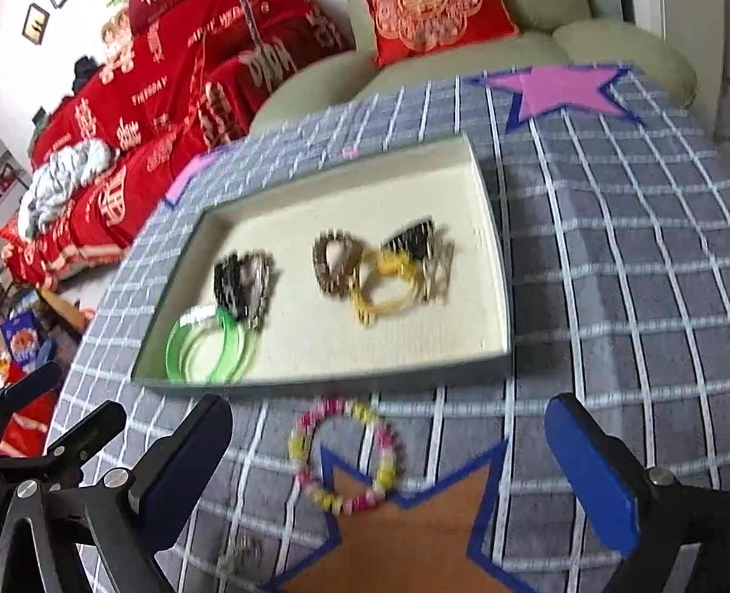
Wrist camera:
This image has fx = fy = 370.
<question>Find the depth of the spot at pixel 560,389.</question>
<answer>179 mm</answer>
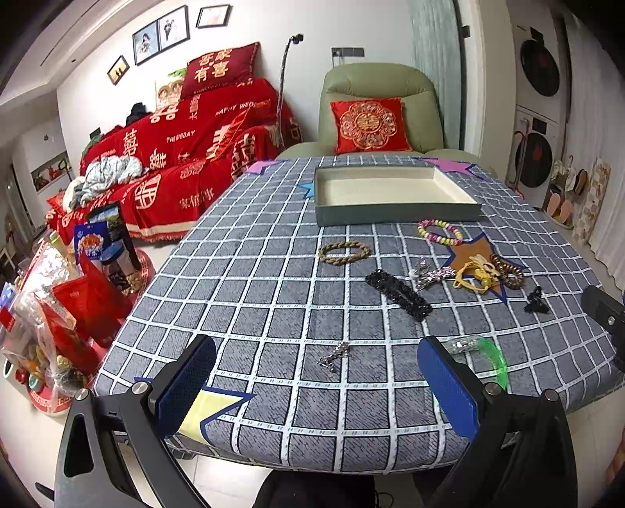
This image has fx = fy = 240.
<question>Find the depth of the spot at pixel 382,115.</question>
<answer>1102 mm</answer>
